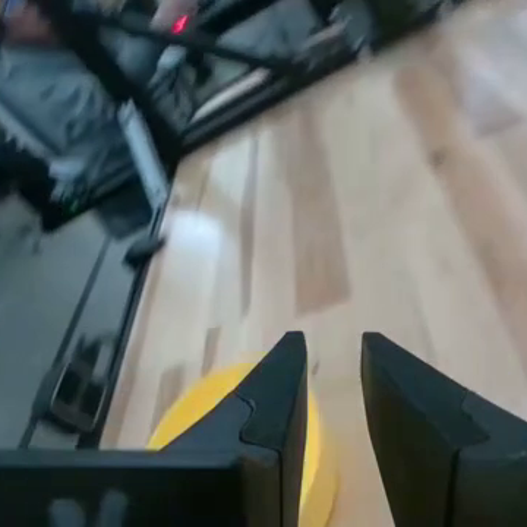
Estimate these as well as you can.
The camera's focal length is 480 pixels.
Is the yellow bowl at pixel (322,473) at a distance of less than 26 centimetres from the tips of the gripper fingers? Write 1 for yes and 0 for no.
1

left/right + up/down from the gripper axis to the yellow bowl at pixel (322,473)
0.7 centimetres right, 12.3 centimetres down

